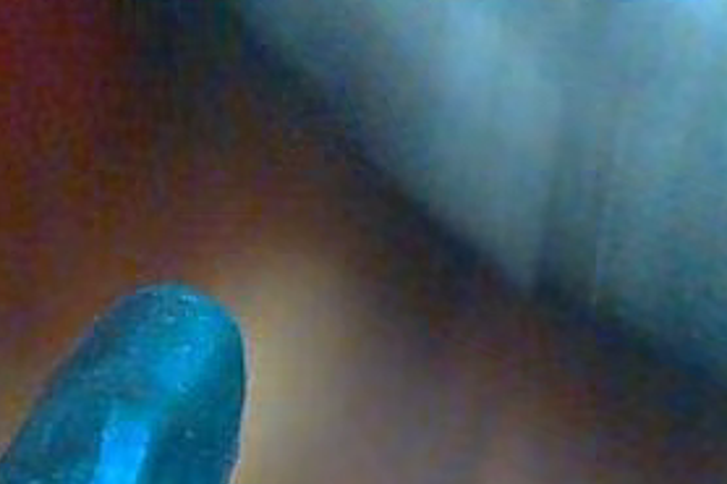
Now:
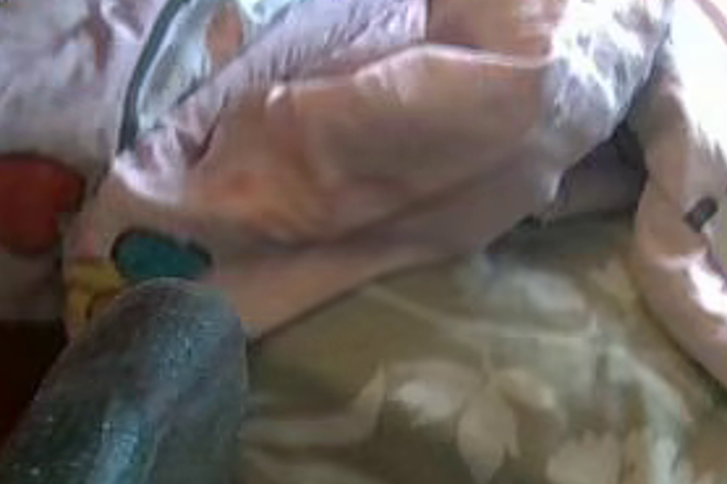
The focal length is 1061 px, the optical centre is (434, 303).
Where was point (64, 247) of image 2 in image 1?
out of view
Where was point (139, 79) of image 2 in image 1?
out of view
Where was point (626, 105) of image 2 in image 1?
out of view
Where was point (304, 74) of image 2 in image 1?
out of view
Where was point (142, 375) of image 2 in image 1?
on the gripper
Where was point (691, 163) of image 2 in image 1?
out of view
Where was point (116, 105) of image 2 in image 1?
out of view
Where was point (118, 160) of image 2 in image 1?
out of view
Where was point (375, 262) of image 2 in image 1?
out of view
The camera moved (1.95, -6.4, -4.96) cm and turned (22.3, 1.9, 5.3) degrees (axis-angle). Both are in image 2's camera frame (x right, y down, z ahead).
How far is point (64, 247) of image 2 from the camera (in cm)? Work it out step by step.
Match in image 1: out of view, so can't triangulate
Estimated depth ~ 57.3 cm
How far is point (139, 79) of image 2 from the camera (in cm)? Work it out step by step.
Match in image 1: out of view, so can't triangulate
Estimated depth ~ 56.4 cm
